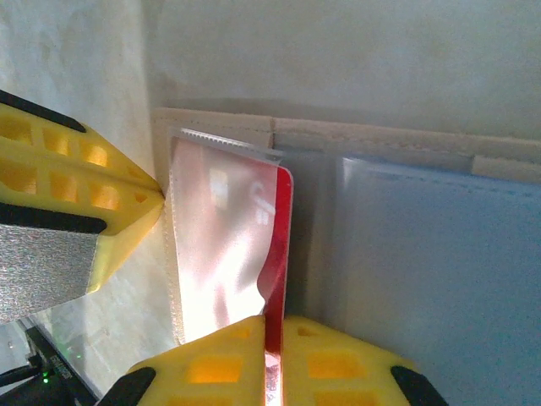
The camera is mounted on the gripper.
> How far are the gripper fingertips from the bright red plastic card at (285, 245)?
I'd put it at 2.7 centimeters.
